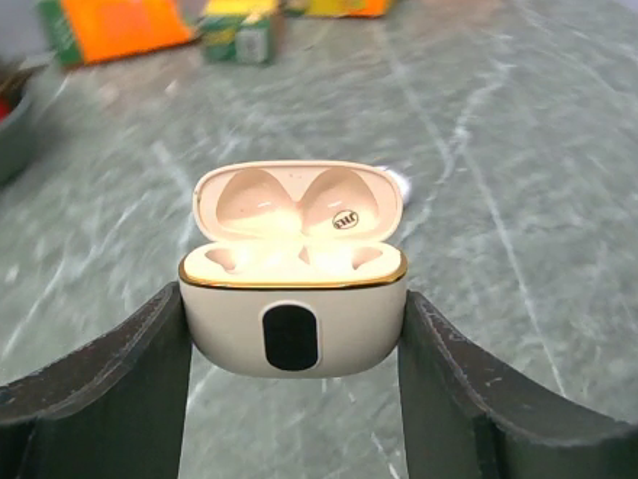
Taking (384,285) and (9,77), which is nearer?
(384,285)

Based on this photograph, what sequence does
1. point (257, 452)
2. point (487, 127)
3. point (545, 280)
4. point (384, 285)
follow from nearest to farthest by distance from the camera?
point (384, 285)
point (257, 452)
point (545, 280)
point (487, 127)

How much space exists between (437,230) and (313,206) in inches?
13.09

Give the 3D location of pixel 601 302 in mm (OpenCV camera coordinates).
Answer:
(213, 47, 423)

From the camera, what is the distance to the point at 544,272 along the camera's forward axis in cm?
44.0

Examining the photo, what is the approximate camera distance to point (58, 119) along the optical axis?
21.19 inches

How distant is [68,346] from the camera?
38.3cm

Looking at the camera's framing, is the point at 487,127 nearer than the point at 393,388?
No

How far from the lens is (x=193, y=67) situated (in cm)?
60.5

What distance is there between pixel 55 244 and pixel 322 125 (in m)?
0.260

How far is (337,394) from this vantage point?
1.208ft

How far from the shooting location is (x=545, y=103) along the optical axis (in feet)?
1.936

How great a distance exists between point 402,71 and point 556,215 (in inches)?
9.38

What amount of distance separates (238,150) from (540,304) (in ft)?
0.950

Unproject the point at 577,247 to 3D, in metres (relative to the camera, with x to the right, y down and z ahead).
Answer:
(0.211, 0.006, 0.459)

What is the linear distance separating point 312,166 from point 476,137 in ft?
1.440

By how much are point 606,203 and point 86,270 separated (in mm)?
436

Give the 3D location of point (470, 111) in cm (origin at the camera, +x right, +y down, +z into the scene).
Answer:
(15.5, -13.1, 57.5)

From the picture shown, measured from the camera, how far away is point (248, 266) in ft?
0.426

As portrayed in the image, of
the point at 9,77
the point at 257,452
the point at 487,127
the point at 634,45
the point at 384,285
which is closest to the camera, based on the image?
the point at 384,285

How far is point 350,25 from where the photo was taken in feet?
2.221

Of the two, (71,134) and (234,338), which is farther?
(71,134)

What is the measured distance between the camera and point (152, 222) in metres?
0.459
